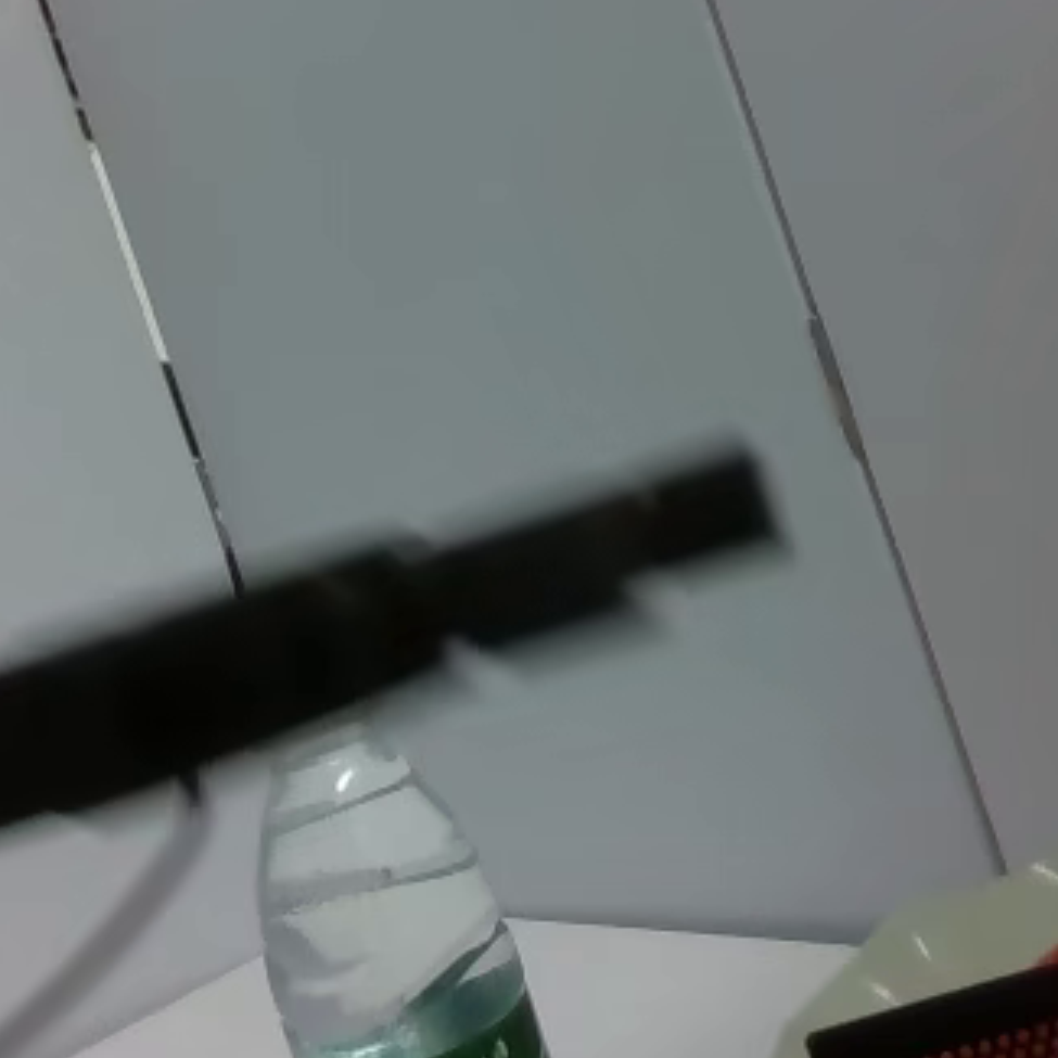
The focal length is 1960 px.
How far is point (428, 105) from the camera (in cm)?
74.0
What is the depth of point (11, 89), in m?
0.921
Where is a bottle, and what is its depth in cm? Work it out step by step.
Location: (382, 939)
Opposite edges: (267, 978), (500, 908)
Span in pixels = sqrt((500 - 267)^2 + (978 - 908)^2) = 243 px
True span ≈ 5.9 cm
Distance = focal length * true span / span in pixels = 1960 * 5.9 / 243 = 47.6 cm
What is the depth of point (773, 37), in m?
0.604
